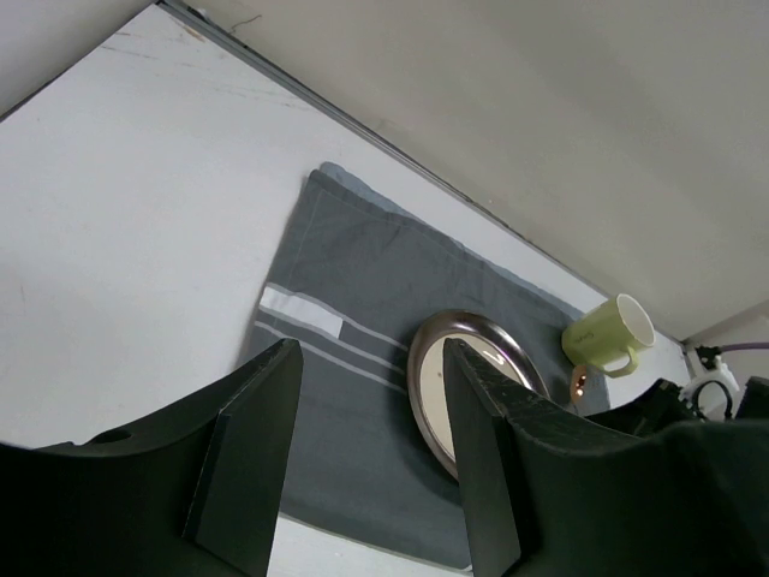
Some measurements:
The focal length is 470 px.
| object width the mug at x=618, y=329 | 4.8 inches |
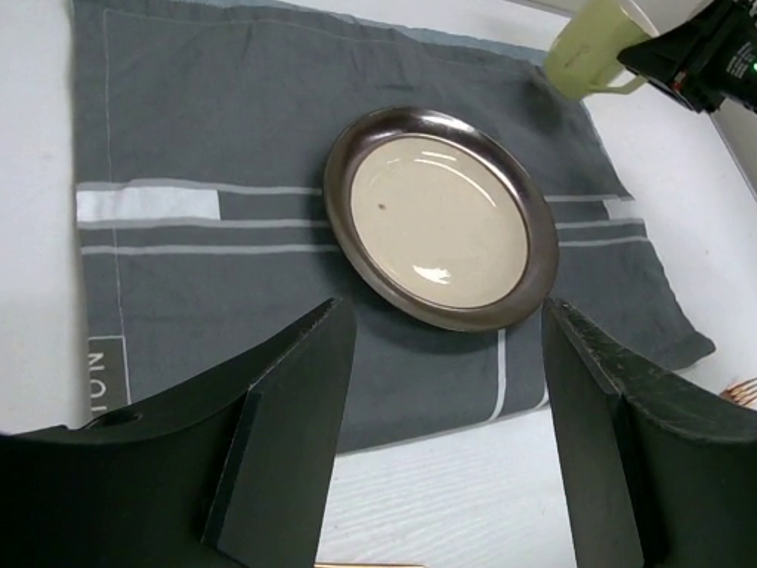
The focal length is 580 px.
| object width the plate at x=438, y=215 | 8.6 inches |
